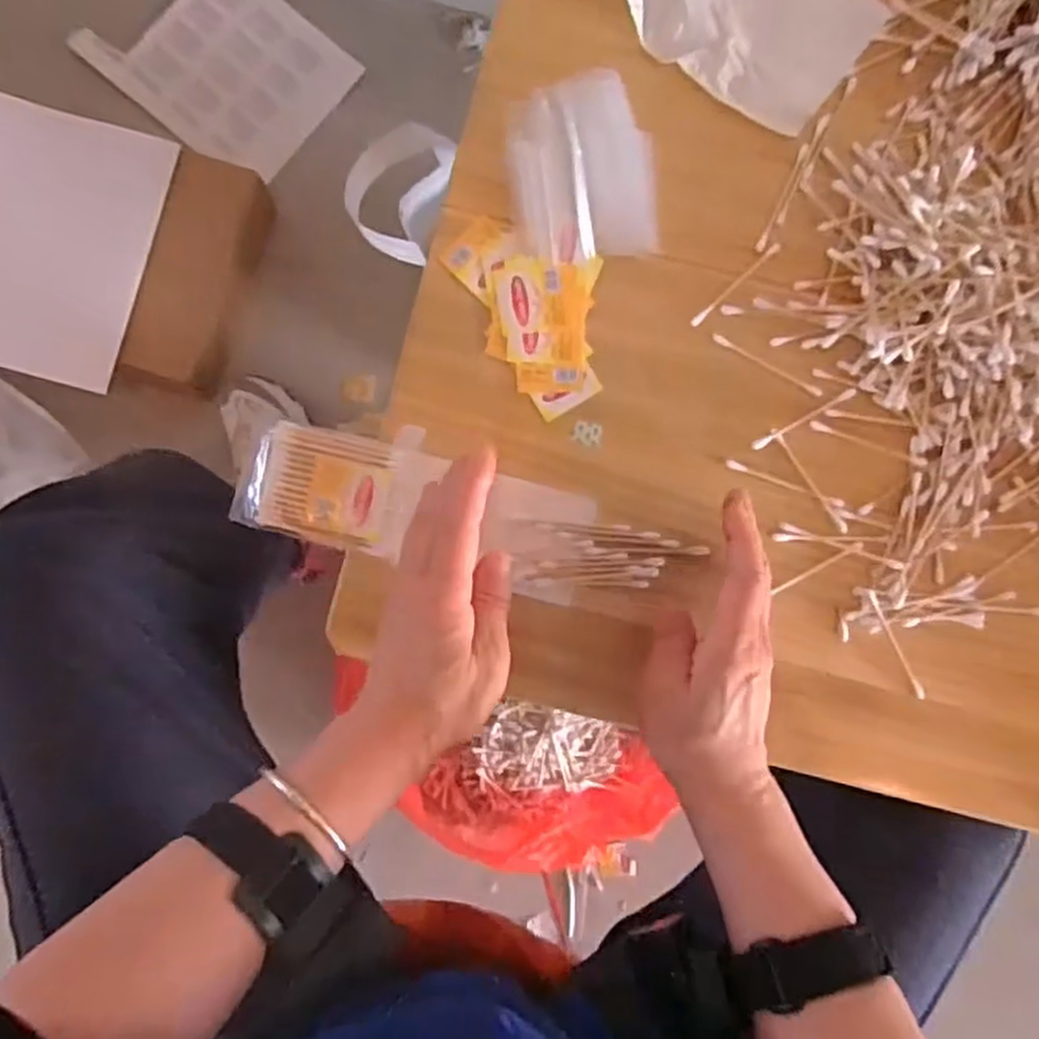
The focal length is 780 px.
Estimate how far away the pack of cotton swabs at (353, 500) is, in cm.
45.0
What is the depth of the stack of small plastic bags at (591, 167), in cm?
47.3
